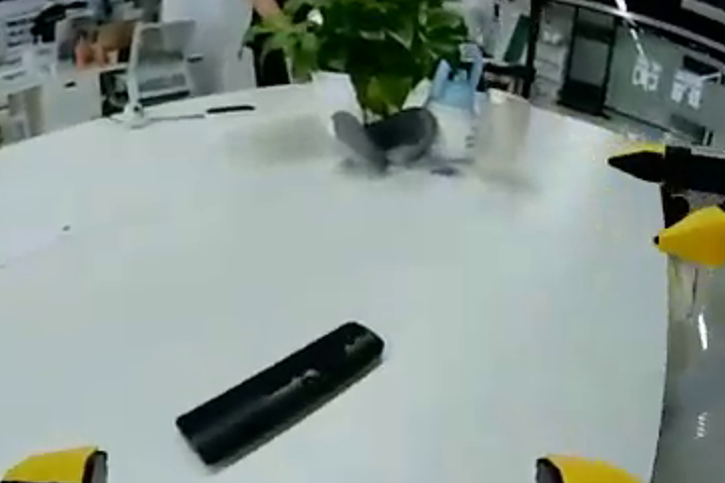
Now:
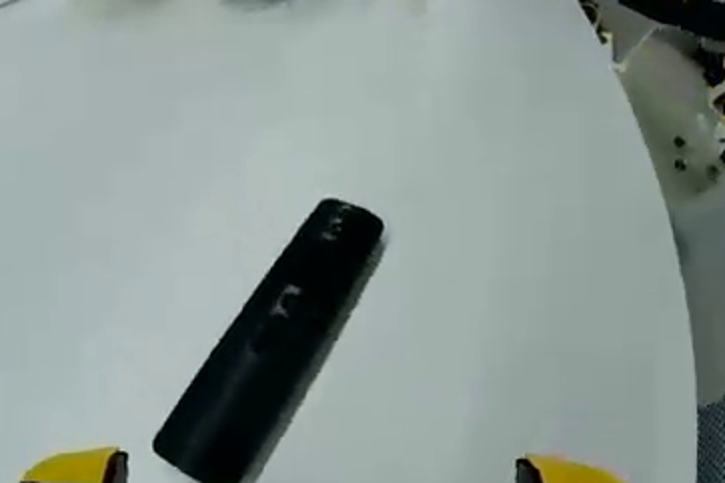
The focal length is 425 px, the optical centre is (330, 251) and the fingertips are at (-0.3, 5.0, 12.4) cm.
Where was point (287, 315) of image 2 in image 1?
[302, 386]
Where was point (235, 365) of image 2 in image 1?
[248, 400]
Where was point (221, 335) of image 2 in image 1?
[246, 378]
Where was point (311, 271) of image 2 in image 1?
[325, 363]
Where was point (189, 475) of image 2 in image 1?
[191, 447]
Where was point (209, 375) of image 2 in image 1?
[229, 398]
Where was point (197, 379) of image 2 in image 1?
[221, 396]
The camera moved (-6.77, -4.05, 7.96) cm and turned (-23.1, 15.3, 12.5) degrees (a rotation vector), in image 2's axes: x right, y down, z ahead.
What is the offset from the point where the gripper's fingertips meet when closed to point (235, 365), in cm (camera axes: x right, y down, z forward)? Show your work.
Match in image 1: (248, 400)
Lens distortion: small
Corrected for the turn = (248, 400) rotated by (23.1, -15.3, -12.5) degrees = (148, 255)
Shift in y = 255 - 365 = -110 px
Pixels from centre = 255 - 251 = 4 px
Depth = (focal length * move down - pixels from centre * move ahead) / shift = (425 * (-4.05) - 4 * 7.96) / (-110) = (-1721.25 - 31.84) / (-110) = -1753.09 / (-110) = 15.9 cm
Right of the camera ~ -3.7 cm
Down from the camera ~ 4.5 cm
Offset = (right, down, depth) - fingertips = (-3.7, 4.5, 15.9) - (-0.3, 5.0, 12.4) = (-3.4, -0.5, 3.5) cm
Between the fingers? no
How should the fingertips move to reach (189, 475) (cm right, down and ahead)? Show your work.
Match in image 1: (191, 447)
Lens distortion: significant, but it mostly cancels in the depth
Corrected for the turn = (191, 447) rotated by (23.1, -15.3, -12.5) degrees = (105, 311)
Shift in y = 311 - 475 = -164 px
Pixels from centre = 311 - 251 = 60 px
Depth = (focal length * move down - pixels from centre * move ahead) / shift = (425 * (-4.05) - 60 * 7.96) / (-164) = (-1721.25 - 477.6) / (-164) = -2198.85 / (-164) = 13.4 cm
Right of the camera ~ -5.2 cm
Down from the camera ~ 8.2 cm
Offset = (right, down, depth) - fingertips = (-5.2, 8.2, 13.4) - (-0.3, 5.0, 12.4) = (-4.9, 3.2, 1.0) cm
Between the fingers? no
